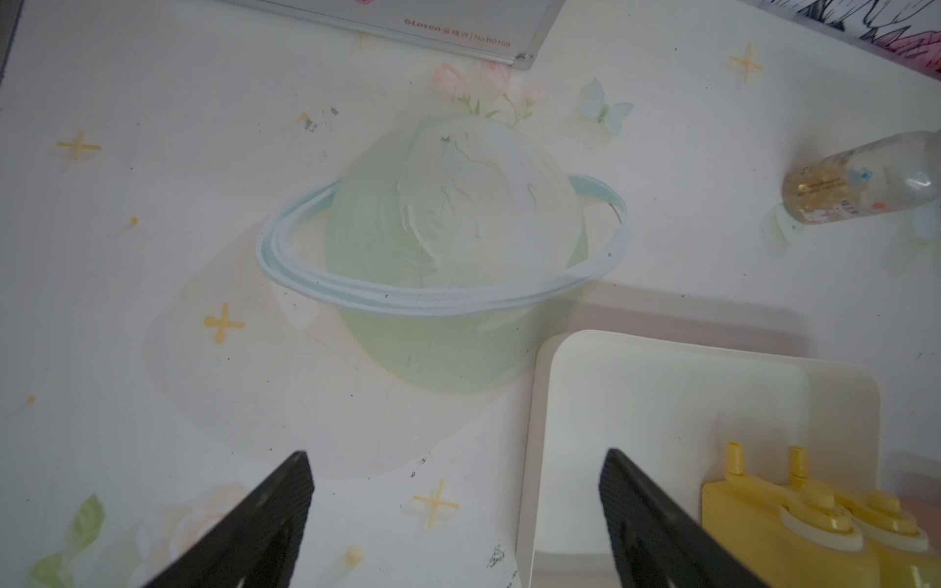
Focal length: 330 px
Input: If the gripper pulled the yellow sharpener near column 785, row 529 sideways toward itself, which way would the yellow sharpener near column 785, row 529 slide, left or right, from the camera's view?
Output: left
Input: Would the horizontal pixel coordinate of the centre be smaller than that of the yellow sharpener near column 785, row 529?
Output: yes
